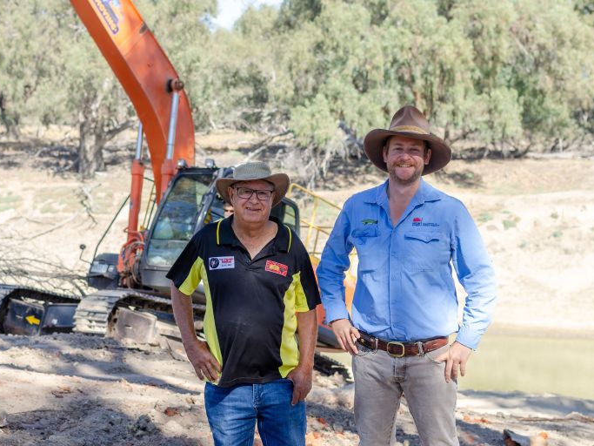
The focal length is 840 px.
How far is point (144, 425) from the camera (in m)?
5.68
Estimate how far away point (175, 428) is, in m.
5.77
